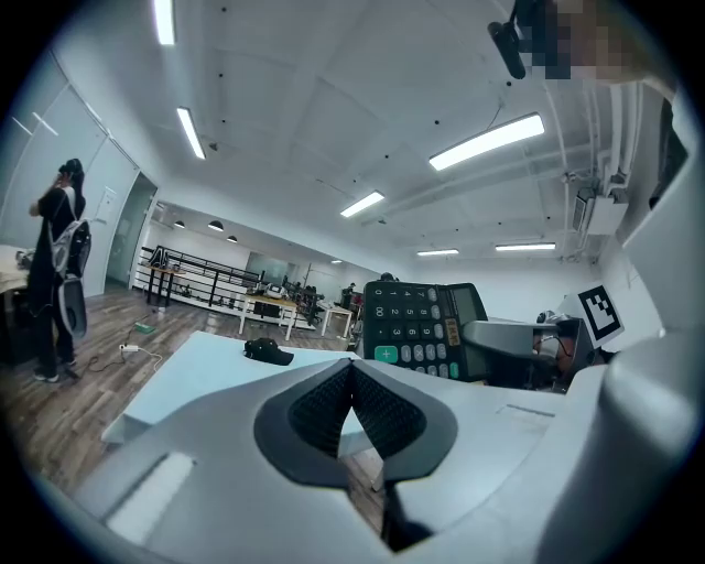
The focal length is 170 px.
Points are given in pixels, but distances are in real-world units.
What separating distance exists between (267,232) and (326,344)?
298.4 cm

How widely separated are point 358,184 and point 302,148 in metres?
1.39

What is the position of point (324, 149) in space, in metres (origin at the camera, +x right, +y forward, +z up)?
(-0.514, 2.599, 2.430)

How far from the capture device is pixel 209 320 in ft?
8.65

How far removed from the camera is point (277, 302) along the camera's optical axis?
2.95 m

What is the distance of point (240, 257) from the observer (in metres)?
6.20

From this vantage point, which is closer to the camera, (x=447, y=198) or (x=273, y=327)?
(x=447, y=198)

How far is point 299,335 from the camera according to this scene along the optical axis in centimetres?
360.0

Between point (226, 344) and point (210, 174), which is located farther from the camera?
point (210, 174)

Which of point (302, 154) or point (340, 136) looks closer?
point (340, 136)

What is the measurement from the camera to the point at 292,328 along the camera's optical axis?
12.926 ft

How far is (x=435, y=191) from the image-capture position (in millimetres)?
2847

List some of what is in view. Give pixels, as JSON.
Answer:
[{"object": "calculator", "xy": [424, 325]}]

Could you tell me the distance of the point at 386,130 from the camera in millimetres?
1966

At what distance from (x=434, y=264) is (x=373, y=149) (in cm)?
443.7

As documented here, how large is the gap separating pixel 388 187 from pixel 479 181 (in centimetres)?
178.8

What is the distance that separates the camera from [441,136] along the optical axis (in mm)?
1756

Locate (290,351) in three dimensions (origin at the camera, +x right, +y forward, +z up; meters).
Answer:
(-0.420, 1.041, -0.488)
